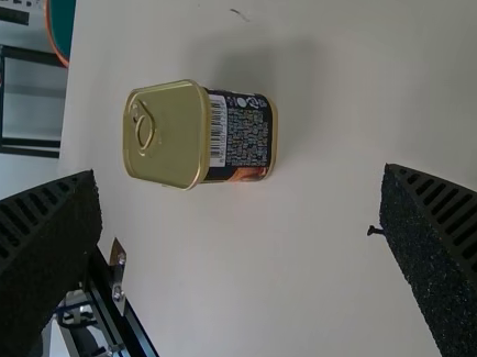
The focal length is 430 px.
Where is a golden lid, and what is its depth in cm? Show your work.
Position in the image: (165, 118)
Opposite edges: (166, 84), (166, 185)
Apparent size = 185 - 84 = 101 px
Actual size ≈ 5.7 cm
Depth = focal length × actual size / apparent size = 430 × 5.7 / 101 = 24.3 cm
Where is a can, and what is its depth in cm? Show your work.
Position in the image: (190, 134)
Opposite edges: (200, 85), (200, 182)
Apparent size = 182 - 85 = 97 px
Actual size ≈ 4.9 cm
Depth = focal length × actual size / apparent size = 430 × 4.9 / 97 = 21.7 cm
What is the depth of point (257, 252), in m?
0.261
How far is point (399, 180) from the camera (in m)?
0.109
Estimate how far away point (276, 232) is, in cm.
24.7
